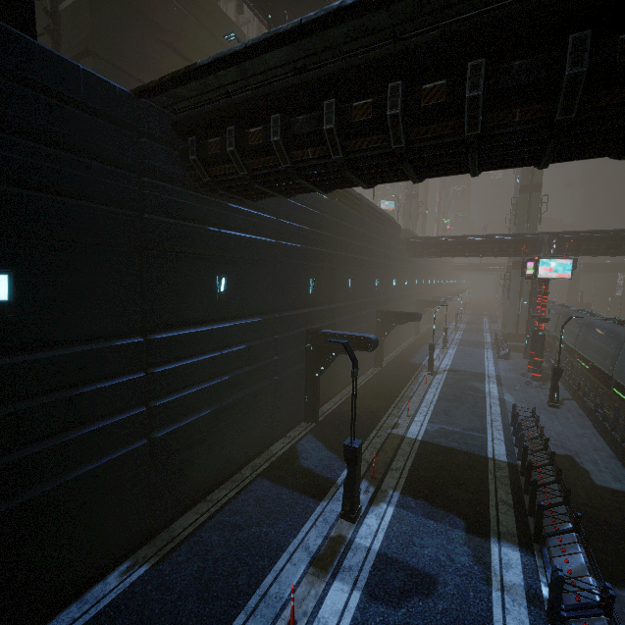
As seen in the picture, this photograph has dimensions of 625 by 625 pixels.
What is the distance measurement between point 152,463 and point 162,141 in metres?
8.94

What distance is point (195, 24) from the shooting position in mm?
21414

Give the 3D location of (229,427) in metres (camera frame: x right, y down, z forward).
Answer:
(-3.12, 4.30, 11.74)

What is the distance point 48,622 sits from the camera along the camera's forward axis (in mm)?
6809

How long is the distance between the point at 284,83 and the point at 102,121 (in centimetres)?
417

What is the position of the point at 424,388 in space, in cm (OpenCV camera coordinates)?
(789, 533, 2213)

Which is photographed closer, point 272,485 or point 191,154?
point 191,154

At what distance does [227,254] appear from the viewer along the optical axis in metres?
10.8

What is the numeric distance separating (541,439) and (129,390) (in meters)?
16.3

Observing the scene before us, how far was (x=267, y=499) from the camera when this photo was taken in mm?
10713

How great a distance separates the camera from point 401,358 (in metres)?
30.3

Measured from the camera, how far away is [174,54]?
2016 centimetres

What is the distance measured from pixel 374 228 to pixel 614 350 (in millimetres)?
17337

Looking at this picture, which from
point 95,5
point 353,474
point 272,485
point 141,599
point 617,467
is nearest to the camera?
point 141,599

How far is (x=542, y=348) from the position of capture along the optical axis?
22909 millimetres

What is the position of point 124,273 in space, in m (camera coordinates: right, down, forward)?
(-4.74, -0.99, 7.89)

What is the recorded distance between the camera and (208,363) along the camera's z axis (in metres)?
10.3

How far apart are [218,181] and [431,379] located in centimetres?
2115

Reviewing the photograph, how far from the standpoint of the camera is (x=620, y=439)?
13673 mm

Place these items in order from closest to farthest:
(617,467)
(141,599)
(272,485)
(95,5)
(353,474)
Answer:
(141,599) → (353,474) → (272,485) → (617,467) → (95,5)

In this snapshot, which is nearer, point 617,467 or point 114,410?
point 114,410

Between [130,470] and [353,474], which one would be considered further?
[353,474]

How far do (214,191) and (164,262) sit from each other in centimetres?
274
